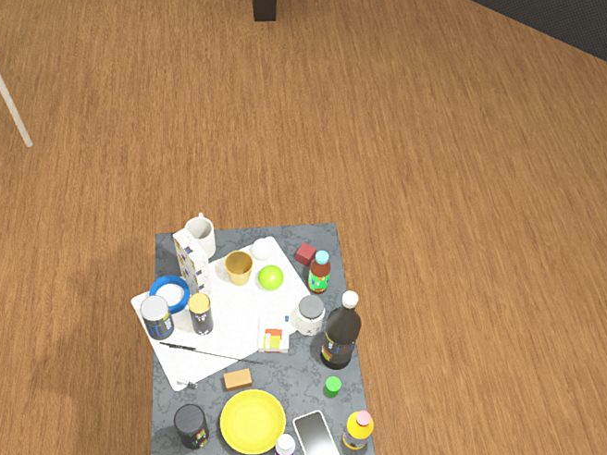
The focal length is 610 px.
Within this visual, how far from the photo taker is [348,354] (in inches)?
55.38

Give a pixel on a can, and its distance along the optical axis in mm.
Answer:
(201,313), 1397 mm

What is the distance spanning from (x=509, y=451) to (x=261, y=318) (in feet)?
3.504

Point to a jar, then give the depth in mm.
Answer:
[310, 315], 1432 mm

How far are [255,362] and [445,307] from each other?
1.064m

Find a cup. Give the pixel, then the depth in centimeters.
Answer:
(239, 266), 160.1 centimeters

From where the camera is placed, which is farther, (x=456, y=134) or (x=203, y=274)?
(x=456, y=134)

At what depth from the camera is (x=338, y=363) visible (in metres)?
1.439

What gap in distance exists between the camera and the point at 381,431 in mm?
2027

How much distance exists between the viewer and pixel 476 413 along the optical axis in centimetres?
208.1

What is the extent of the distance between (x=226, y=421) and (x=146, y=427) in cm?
74.3

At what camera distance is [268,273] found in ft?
5.051

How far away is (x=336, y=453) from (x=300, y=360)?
0.778 feet

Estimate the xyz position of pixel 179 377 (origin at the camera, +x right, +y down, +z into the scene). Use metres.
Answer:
(-0.292, 0.353, 1.416)

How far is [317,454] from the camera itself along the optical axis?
134.7 cm

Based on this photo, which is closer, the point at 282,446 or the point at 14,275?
the point at 282,446

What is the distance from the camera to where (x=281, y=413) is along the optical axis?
1.376 meters

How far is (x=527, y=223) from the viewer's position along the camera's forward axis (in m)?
2.553

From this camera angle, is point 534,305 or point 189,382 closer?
point 189,382

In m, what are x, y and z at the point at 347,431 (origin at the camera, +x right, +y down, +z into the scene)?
(0.095, 0.442, 1.313)
